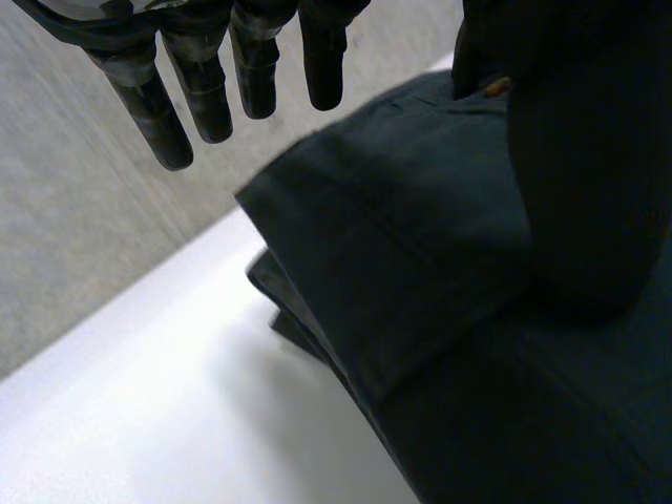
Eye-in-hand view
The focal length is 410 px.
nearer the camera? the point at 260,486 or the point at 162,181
The point at 260,486.
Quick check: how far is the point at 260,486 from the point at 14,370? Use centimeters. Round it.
~38 cm.
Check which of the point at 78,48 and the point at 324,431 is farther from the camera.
The point at 78,48.
